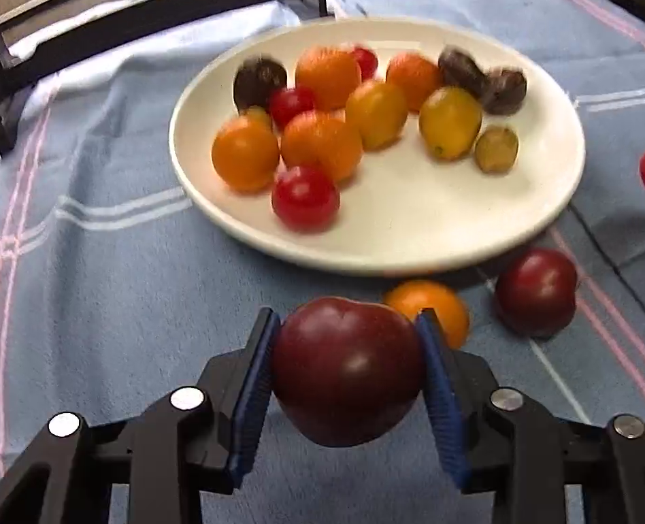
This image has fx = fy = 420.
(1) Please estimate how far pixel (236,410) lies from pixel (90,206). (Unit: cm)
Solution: A straight line from pixel (236,410) to pixel (90,206) would be 21.1 centimeters long.
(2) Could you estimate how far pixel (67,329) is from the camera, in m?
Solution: The z-distance from the camera to pixel (67,329) is 0.178 meters.
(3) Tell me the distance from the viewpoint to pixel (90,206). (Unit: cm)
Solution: The depth of pixel (90,206) is 23.5 centimeters.
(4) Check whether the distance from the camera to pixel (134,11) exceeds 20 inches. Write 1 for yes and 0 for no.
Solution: 0
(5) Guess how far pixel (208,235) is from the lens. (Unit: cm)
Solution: Pixel (208,235) appears at a camera distance of 22.3 centimeters.
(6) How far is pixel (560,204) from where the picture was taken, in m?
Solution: Measured from the camera, pixel (560,204) is 0.171 meters away.
